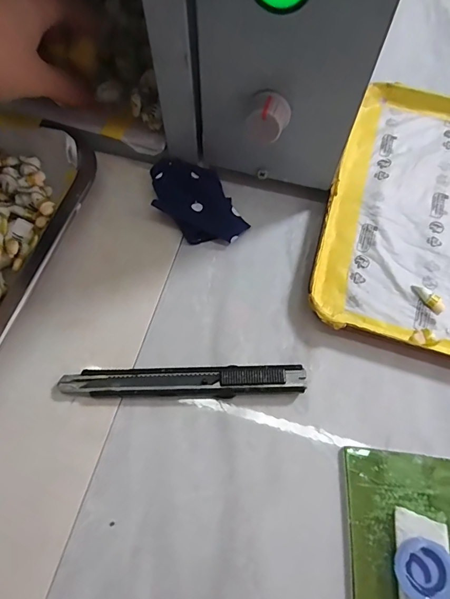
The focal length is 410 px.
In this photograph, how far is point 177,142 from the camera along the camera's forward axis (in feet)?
0.88

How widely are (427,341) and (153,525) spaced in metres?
0.18

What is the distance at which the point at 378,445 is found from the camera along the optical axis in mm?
217

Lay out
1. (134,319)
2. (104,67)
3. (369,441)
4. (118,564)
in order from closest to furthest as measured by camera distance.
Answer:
1. (118,564)
2. (369,441)
3. (134,319)
4. (104,67)

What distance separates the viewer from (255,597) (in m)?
0.19

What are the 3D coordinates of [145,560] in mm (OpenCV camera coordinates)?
(-39, 126, 196)

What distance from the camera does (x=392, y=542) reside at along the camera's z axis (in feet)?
0.64

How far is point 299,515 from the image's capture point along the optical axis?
0.20 metres

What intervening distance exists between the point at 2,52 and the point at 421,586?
13.02 inches

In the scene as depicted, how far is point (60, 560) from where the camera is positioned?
0.645ft

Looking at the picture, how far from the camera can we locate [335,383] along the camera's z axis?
0.756 ft

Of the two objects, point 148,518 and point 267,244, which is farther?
point 267,244

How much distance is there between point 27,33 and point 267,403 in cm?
23.9

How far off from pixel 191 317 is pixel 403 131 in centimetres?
21.1

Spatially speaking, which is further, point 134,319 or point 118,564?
point 134,319

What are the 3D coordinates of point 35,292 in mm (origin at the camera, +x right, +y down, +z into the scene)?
(-111, -4, 237)

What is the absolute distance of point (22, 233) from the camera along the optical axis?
25.2cm

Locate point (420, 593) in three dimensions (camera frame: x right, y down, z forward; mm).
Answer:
(88, 133, 183)

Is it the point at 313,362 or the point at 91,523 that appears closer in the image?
the point at 91,523

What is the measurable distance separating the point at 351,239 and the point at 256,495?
0.16 meters

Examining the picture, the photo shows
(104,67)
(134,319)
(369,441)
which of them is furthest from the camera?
(104,67)

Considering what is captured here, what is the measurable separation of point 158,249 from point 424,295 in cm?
16.8

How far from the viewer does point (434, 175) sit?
285 mm
